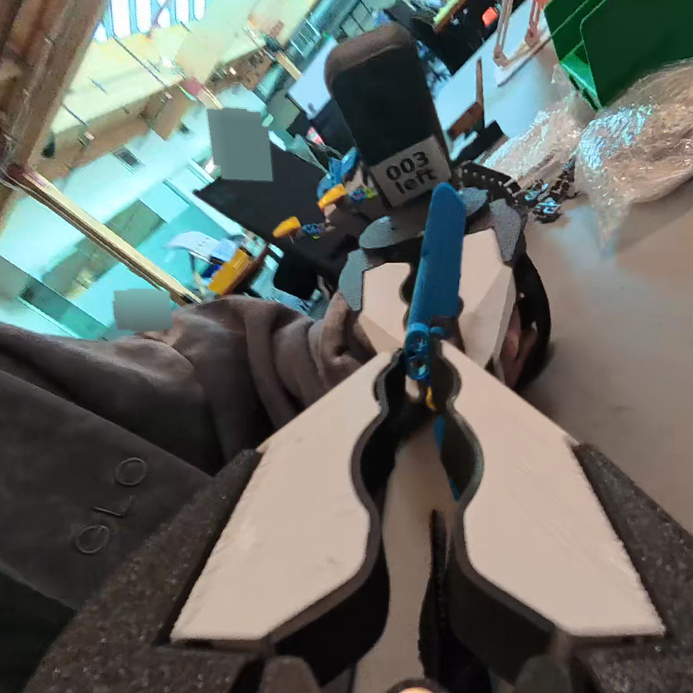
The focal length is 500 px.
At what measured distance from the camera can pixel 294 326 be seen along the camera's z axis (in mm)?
486

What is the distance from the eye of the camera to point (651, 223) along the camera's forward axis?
31.2 cm

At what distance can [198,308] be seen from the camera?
0.519 m

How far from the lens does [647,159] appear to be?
30.4 centimetres

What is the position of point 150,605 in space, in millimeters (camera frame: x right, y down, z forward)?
(-25, 35, 68)

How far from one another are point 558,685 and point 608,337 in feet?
0.851

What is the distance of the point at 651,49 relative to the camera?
0.363 metres

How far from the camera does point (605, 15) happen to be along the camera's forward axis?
1.166 ft

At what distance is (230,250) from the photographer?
12.618ft

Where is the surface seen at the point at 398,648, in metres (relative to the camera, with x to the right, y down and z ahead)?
(0.028, 0.156, 0.238)

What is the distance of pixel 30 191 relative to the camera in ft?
18.745

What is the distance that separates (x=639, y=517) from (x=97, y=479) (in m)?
0.377

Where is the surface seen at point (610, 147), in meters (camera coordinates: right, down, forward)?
(0.182, -0.133, 0.332)

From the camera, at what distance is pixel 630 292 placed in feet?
0.923
